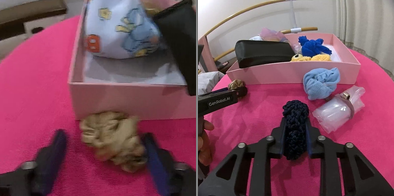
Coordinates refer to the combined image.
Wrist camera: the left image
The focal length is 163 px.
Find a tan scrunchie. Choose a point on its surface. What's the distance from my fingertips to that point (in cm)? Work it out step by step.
Where the fingertips would meet: at (105, 135), depth ≈ 13.1 cm
Tan scrunchie: at (112, 139), depth ≈ 11.6 cm
Forward = object depth - fingertip depth = 11.6 - 13.1 = -1.5 cm
Right of the fingertips ≈ 0.5 cm
Down from the fingertips ≈ -0.1 cm
Total distance = √(forward² + right² + down²) = √((-1.5)² + 0.5² + (-0.1)²) = 1.6 cm
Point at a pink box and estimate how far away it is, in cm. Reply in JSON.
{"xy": [154, 103], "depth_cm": 13.3}
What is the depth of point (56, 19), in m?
1.091
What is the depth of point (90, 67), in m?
0.182
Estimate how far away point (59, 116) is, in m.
0.149
